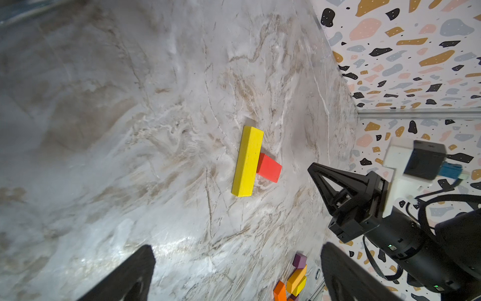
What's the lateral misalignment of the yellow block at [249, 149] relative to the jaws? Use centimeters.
Right by 1.6 centimeters.
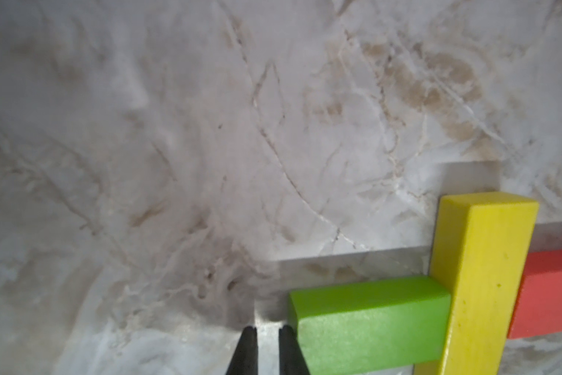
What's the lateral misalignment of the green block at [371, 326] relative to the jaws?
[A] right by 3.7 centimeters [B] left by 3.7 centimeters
A
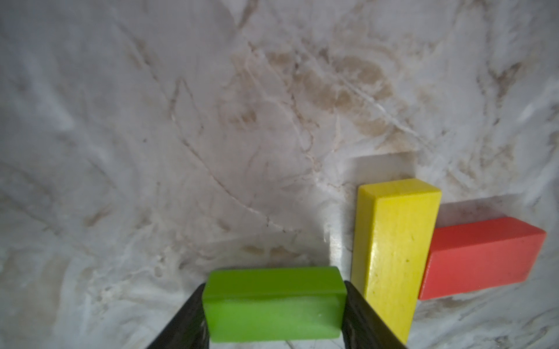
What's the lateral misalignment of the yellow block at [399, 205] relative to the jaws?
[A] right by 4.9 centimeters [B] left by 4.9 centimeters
A
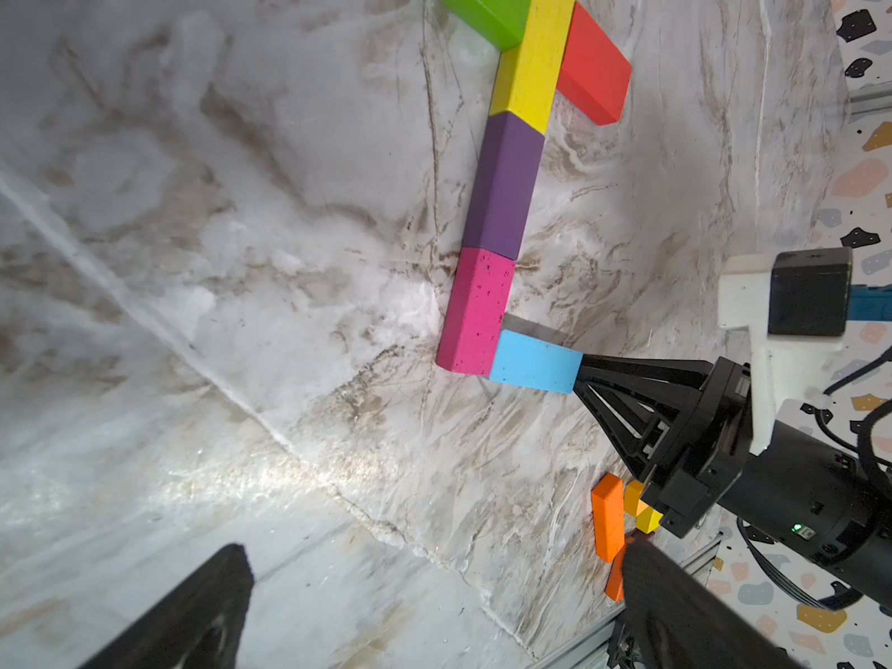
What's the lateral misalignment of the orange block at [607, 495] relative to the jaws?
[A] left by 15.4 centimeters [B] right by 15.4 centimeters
B
